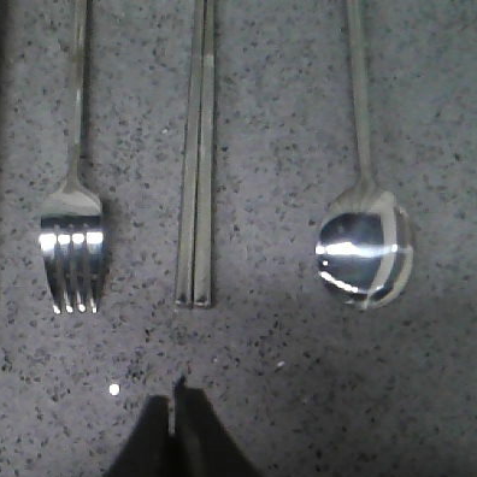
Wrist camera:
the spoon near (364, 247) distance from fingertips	15 cm
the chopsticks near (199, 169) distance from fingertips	15 cm
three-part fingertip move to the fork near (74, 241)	Left: 4 cm / up: 0 cm / forward: 12 cm
